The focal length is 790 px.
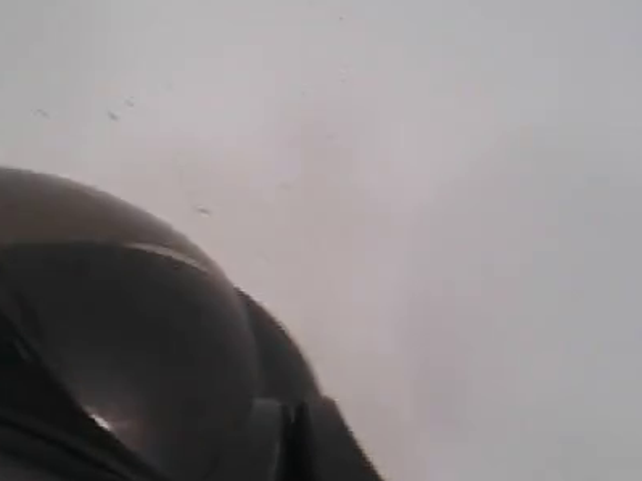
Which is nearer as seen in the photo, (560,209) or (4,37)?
(560,209)

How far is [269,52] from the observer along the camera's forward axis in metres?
0.70

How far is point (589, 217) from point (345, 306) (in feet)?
0.75

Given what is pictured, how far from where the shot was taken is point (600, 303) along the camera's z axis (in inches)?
23.87

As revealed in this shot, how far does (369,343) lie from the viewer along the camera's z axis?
715mm

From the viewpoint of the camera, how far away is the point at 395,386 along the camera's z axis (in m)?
0.71

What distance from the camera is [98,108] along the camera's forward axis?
0.82 m

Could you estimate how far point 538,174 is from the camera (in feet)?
2.00

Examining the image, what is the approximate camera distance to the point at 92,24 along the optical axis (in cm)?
79.9

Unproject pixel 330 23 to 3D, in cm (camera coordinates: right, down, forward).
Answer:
(0.8, -18.2, 66.8)

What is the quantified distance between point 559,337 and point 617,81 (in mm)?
198

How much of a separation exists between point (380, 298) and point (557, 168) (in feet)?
0.63

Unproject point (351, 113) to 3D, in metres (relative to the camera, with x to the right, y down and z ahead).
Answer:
(0.026, -0.108, 0.676)

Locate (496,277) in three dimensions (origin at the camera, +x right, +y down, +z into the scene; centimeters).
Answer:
(14.1, 3.0, 64.3)

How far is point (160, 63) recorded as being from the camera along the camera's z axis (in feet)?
2.52

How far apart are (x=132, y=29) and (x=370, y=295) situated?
35.0 cm

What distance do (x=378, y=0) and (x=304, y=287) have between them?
26.2 centimetres

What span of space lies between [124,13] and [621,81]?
467mm

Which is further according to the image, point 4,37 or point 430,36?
point 4,37

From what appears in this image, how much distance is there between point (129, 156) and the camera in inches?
31.94
